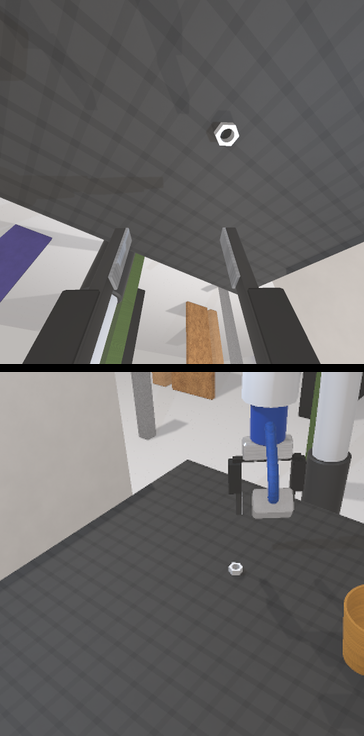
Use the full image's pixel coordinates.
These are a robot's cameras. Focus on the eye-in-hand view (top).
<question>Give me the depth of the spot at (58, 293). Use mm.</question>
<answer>1887</answer>
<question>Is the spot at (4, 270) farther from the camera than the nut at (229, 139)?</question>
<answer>Yes</answer>
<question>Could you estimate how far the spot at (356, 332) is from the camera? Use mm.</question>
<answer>333</answer>
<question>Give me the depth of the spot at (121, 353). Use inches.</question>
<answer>34.1</answer>
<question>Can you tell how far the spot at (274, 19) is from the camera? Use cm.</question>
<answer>10.9</answer>
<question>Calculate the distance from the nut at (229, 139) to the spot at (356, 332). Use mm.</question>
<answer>520</answer>
